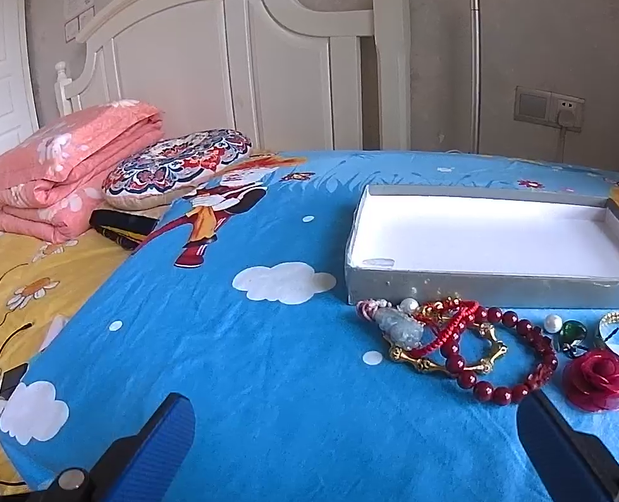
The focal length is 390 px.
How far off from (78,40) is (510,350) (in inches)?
71.65

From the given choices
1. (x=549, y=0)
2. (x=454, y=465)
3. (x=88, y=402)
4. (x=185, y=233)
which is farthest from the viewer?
(x=549, y=0)

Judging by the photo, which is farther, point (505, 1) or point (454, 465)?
point (505, 1)

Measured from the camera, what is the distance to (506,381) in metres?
0.209

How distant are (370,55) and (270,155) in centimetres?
45.8

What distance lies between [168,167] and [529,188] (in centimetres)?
69.0

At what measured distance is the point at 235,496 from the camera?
0.169 m

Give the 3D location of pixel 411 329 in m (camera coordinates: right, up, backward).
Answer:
(0.064, -0.050, -0.236)

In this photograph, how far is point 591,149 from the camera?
767mm

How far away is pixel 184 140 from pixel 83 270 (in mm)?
427

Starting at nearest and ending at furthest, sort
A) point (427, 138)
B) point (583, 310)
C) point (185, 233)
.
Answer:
point (583, 310) < point (185, 233) < point (427, 138)

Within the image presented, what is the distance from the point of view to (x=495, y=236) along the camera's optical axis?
0.355 m

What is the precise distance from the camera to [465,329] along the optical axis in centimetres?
25.3

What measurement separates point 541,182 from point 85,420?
1.989 feet

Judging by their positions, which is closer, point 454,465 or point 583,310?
point 454,465

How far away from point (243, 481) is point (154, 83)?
137.1 cm

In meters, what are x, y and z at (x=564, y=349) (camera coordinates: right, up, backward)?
(0.173, -0.065, -0.219)

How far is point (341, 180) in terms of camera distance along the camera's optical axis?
53.3cm

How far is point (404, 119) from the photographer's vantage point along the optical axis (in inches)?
35.94

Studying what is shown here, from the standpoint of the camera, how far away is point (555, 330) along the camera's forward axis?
0.232 metres

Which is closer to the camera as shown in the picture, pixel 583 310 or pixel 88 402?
pixel 88 402

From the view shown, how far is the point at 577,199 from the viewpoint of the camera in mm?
368

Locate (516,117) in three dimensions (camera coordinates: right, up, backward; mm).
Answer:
(502, 346, -833)
